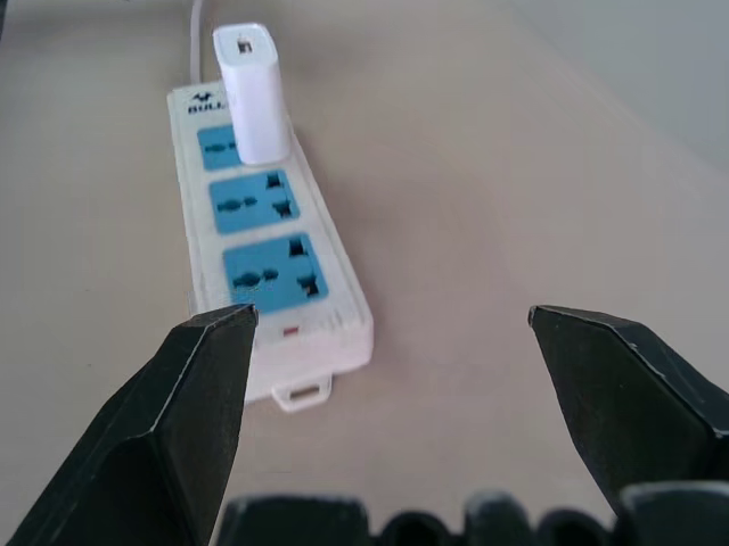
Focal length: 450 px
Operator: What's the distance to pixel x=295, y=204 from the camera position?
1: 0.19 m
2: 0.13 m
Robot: 1
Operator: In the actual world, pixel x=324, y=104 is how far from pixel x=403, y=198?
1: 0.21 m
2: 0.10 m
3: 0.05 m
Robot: 2
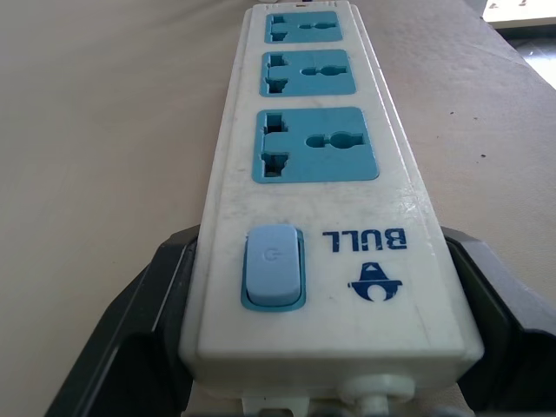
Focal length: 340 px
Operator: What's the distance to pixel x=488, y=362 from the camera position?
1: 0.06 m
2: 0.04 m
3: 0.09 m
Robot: 1
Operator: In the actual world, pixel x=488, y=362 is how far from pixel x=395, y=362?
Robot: 0.02 m.
